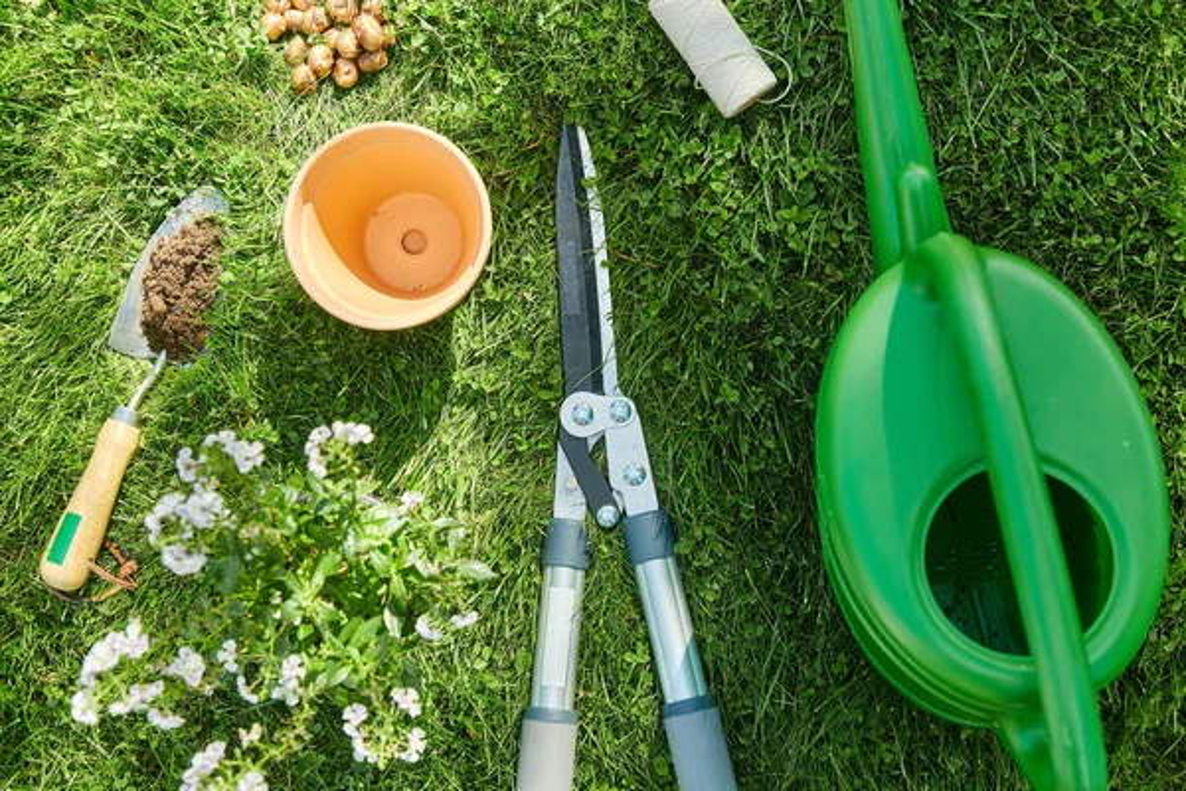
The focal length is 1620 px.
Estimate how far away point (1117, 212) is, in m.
1.11
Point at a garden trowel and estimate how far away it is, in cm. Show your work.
Position in the image: (117, 430)
Opposite edges: (66, 592), (192, 192)
Size in pixels = √((192 - 66)² + (592 - 192)²) = 419 px
Real size ≈ 29.1 cm
Depth = focal length × real size / size in pixels = 1620 × 29.1 / 419 = 112.5 cm
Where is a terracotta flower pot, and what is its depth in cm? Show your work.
Position in the image: (388, 226)
Opposite edges: (301, 285), (473, 167)
Size in pixels = √((473 - 301)² + (285 - 167)²) = 209 px
Real size ≈ 14.2 cm
Depth = focal length × real size / size in pixels = 1620 × 14.2 / 209 = 110.1 cm
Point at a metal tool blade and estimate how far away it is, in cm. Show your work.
Position in the image: (580, 315)
Opposite edges: (576, 129), (599, 521)
Size in pixels = √((599 - 576)² + (521 - 129)²) = 393 px
Real size ≈ 26.9 cm
Depth = focal length × real size / size in pixels = 1620 × 26.9 / 393 = 110.9 cm
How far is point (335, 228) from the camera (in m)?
1.10
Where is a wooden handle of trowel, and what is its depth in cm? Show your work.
Position in the image: (89, 505)
Opposite edges: (56, 588), (129, 410)
Size in pixels = √((129 - 56)² + (588 - 410)²) = 192 px
Real size ≈ 13.4 cm
Depth = focal length × real size / size in pixels = 1620 × 13.4 / 192 = 113.1 cm
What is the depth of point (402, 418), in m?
1.14
